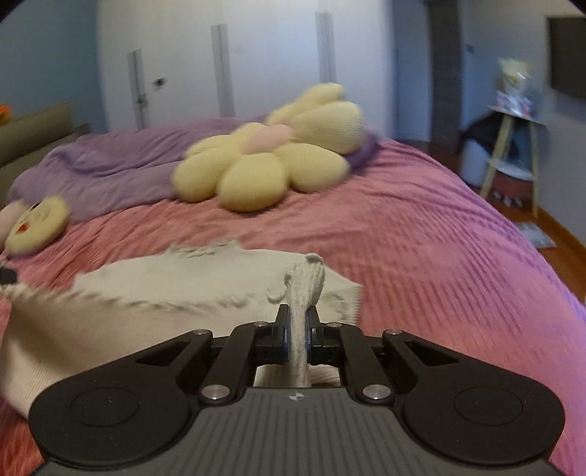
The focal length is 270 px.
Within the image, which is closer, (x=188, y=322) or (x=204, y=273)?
(x=188, y=322)

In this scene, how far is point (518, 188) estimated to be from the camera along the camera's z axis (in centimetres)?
141.9

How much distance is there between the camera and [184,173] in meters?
0.633

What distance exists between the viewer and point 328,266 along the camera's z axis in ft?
1.181

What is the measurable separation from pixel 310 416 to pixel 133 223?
2.142ft

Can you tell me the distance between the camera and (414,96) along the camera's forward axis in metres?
3.007

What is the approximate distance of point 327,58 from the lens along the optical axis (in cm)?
164.6

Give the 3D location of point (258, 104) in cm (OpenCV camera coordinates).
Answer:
(-29.3, -109.0, 186.7)

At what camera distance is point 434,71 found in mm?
2686

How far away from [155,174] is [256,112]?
1.466m

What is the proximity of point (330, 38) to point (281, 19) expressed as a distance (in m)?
0.397

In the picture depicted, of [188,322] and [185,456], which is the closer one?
[185,456]

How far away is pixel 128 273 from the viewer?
372 mm

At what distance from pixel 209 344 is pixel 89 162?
1198mm

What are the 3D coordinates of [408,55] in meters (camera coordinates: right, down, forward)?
(1.468, -2.517, 2.701)

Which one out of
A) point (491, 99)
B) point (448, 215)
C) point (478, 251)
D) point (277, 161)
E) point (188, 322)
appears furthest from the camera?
point (491, 99)

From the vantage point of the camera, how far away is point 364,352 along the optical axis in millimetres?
76
